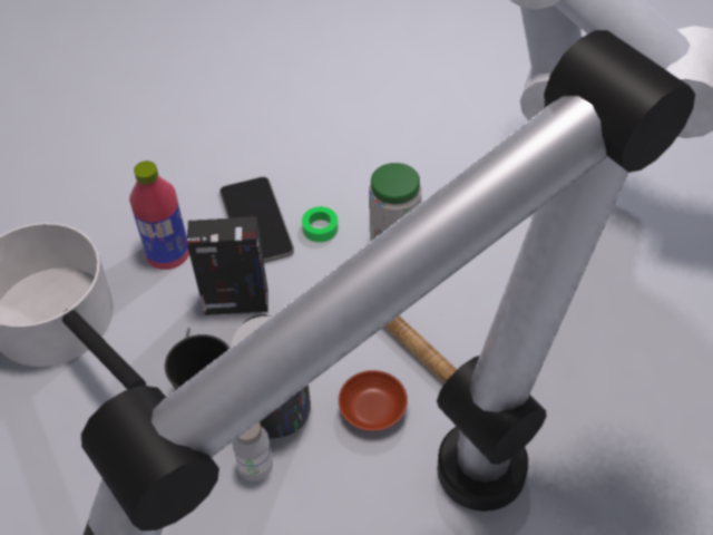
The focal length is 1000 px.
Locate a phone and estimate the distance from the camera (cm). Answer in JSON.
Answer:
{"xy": [267, 212], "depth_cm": 145.7}

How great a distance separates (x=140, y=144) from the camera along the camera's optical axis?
156.3 centimetres

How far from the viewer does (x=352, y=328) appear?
0.799m

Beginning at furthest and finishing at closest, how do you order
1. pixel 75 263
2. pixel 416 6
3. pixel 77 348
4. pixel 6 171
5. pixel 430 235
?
pixel 416 6
pixel 6 171
pixel 75 263
pixel 77 348
pixel 430 235

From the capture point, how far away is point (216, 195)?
1.491m

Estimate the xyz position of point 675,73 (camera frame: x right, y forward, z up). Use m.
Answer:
(0.365, 1.143, 0.222)

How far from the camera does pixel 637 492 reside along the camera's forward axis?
1180 mm

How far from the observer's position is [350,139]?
1.557 m

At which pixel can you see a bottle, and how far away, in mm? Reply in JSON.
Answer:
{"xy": [253, 454], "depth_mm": 1151}

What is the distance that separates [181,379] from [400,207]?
36.0 centimetres

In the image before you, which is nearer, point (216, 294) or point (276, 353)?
point (276, 353)

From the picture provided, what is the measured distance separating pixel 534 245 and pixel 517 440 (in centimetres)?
26.3

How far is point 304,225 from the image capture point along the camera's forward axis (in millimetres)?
1425

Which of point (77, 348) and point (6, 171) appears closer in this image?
point (77, 348)

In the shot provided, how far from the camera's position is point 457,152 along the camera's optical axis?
1535 millimetres

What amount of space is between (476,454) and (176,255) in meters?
0.525

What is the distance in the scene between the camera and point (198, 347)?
125.2 cm

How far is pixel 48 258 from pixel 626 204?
2.719 ft

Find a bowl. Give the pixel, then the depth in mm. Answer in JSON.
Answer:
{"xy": [372, 400], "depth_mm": 1262}

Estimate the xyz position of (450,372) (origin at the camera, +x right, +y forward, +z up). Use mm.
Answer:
(118, 1259, -132)
